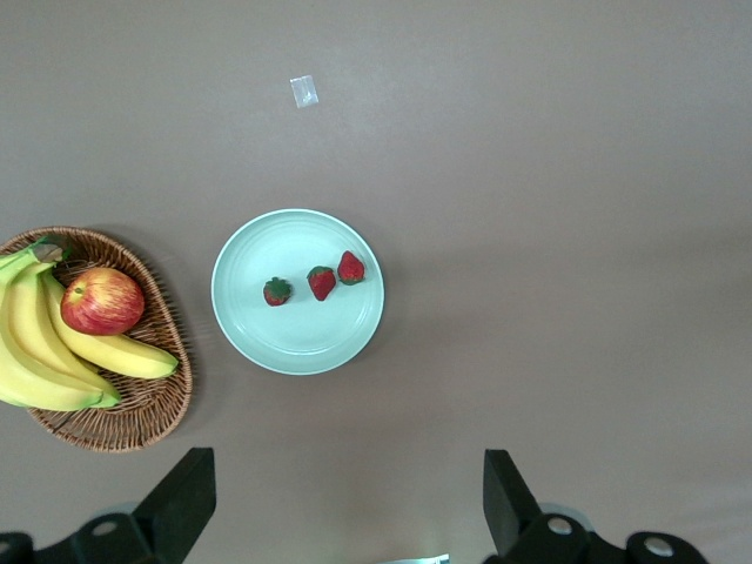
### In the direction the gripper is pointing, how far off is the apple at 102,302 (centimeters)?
30

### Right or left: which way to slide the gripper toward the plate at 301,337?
left

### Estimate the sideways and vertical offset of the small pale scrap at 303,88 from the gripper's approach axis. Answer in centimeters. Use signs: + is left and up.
[7, 25]

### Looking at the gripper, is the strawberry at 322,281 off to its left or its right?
left

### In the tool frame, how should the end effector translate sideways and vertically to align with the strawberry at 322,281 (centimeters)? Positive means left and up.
[5, 4]

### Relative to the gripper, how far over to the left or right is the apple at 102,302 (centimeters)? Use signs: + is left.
27

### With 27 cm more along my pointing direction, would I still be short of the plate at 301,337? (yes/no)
Yes

